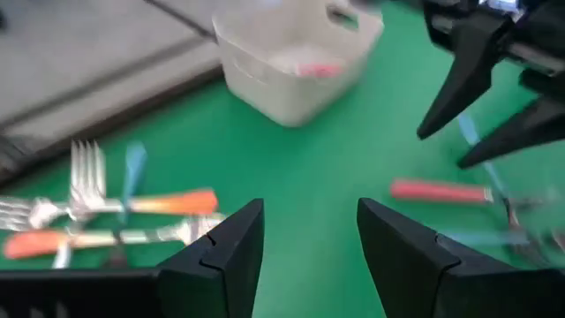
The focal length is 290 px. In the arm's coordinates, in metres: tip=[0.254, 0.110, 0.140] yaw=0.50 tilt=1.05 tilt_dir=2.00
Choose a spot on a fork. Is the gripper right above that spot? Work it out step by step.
Fork: at (28, 244)
Where the gripper would land: (275, 306)
Offset right in the picture ≈ -0.201 m
Offset up in the picture ≈ 0.039 m
Picture right, in the arm's axes = (cos(yaw), sin(yaw)) = (cos(0.50), sin(0.50)) = (0.878, 0.479)
Picture up, in the arm's axes = (-sin(yaw), cos(yaw)) = (-0.479, 0.878)
Move = offset right × picture right + offset up × picture up = -0.201 × (0.878, 0.479) + 0.039 × (-0.479, 0.878) = (-0.195, -0.062) m
Target = tip + move = (0.254, 0.110) + (-0.195, -0.062) = (0.059, 0.048) m
Distance to move = √((-0.195)² + (-0.062)²) = 0.205 m
Lined up (within 0.02 m)? 0.205 ≥ 0.02, so no
